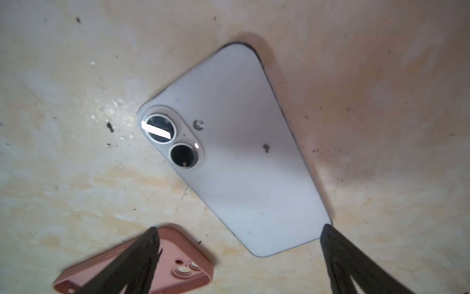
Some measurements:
(1) Is the tool tip left of the pink phone case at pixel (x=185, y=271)? Format: JSON
Solution: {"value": false}
(2) Is the pink phone case still farther away than 20 millimetres along the line the tool tip is pointing? Format: JSON
Solution: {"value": true}
